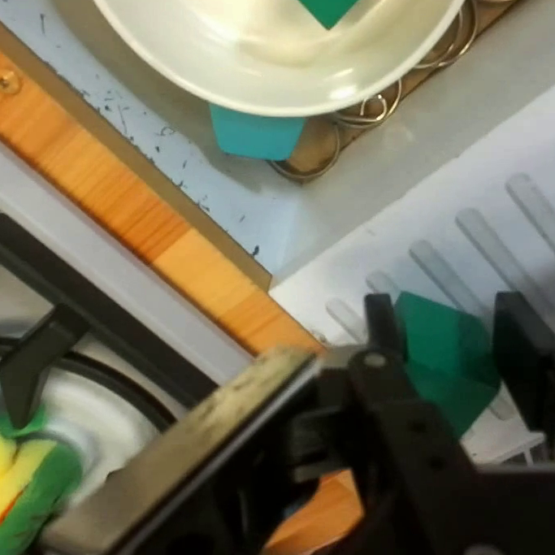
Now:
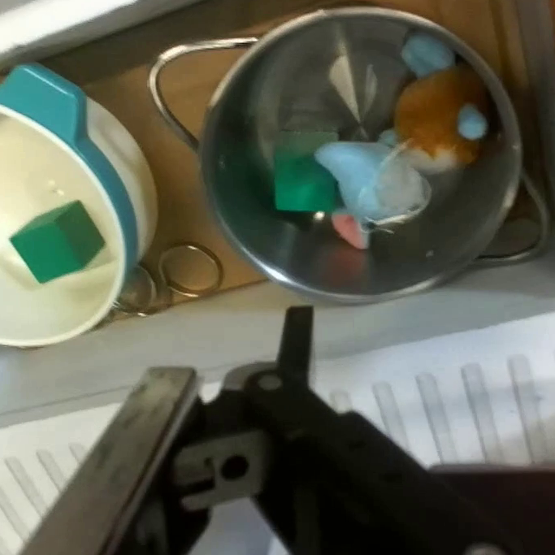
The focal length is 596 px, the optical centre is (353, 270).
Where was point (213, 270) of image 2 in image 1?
out of view
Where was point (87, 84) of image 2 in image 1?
out of view
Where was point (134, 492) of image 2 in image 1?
on the gripper
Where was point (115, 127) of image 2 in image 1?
out of view
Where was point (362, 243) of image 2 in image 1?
out of view
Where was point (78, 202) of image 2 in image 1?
out of view
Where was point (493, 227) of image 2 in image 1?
out of view
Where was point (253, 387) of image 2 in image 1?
on the gripper
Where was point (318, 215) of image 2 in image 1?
out of view
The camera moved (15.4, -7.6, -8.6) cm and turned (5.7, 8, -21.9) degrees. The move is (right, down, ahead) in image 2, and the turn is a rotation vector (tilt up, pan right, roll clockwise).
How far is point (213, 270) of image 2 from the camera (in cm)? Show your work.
Match in image 1: out of view, so can't triangulate
Depth ≈ 34.0 cm
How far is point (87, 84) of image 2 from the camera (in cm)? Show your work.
Match in image 1: out of view, so can't triangulate
Depth ≈ 29.8 cm
